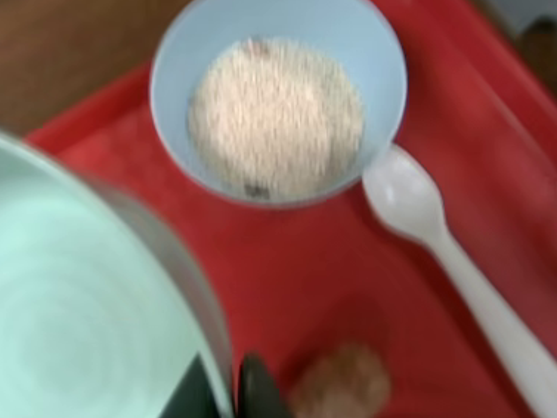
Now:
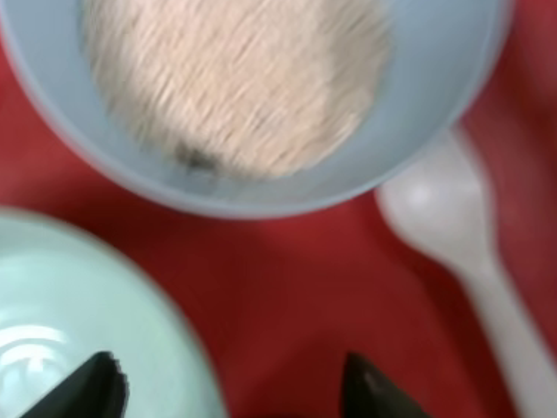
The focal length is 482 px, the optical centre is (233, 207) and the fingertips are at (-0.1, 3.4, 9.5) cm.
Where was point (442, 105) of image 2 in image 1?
[386, 130]
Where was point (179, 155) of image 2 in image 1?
[246, 191]
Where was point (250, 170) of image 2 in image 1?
[288, 194]
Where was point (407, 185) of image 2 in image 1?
[381, 189]
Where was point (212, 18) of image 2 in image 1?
[257, 114]
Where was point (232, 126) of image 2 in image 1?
[274, 171]
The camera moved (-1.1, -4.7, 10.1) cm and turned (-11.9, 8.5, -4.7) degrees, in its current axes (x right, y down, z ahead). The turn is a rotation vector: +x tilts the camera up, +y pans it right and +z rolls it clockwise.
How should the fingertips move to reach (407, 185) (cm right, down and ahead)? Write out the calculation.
In image 1: (381, 189)
Lens distortion: small
Without the rotation = (381, 189) rotated by (11.9, -8.5, 4.7) degrees = (313, 98)
Disparity in x = 313 - 407 = -94 px
Pixels from centre = 313 - 233 = 80 px
Depth = (focal length * move right - pixels from centre * move ahead) / disparity = (482 * (-1.1) - 80 * 10.1) / (-94) = (-530.2 - 808) / (-94) = -1338.2 / (-94) = 14.2 cm
Right of the camera = (x - centre x) * depth / focal length = (407 - 233) * 14.2 / 482 = 5.1 cm
Down from the camera = (y - centre y) * depth / focal length = (185 - 207) * 14.2 / 482 = -0.6 cm
Offset = (right, down, depth) - fingertips = (5.1, -0.6, 14.2) - (-0.1, 3.4, 9.5) = (5.2, -4.0, 4.7) cm
Between the fingers? no
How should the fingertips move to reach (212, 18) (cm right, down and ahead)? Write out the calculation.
In image 1: (257, 114)
Lens distortion: small, but there's too little parallax to triangulate reliably
Depth ~ 13.4 cm
Right of the camera = (x - centre x) * depth / focal length = (212 - 233) * 13.4 / 482 = -0.6 cm
Down from the camera = (y - centre y) * depth / focal length = (18 - 207) * 13.4 / 482 = -5.3 cm
Offset = (right, down, depth) - fingertips = (-0.6, -5.3, 13.4) - (-0.1, 3.4, 9.5) = (-0.5, -8.7, 3.9) cm
Between the fingers? no
